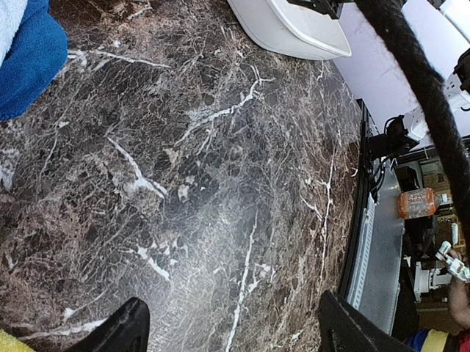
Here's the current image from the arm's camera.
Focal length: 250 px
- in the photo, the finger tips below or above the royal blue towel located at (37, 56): below
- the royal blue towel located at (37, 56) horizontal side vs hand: left
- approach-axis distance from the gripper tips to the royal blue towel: 3.5 inches
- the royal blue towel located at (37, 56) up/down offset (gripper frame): 4.4 inches up
